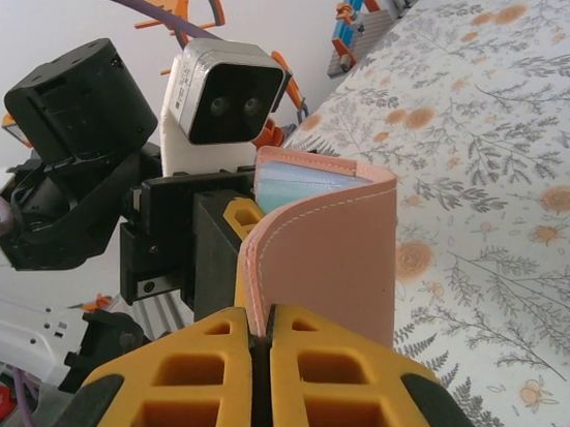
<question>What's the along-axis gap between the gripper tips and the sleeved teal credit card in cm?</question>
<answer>8.8 cm</answer>
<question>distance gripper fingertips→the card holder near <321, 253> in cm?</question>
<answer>2.9 cm</answer>
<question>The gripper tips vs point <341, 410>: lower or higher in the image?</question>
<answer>higher</answer>
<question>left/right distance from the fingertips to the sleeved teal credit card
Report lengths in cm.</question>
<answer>0.9 cm right</answer>
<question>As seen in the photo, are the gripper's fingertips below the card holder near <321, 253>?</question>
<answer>yes</answer>
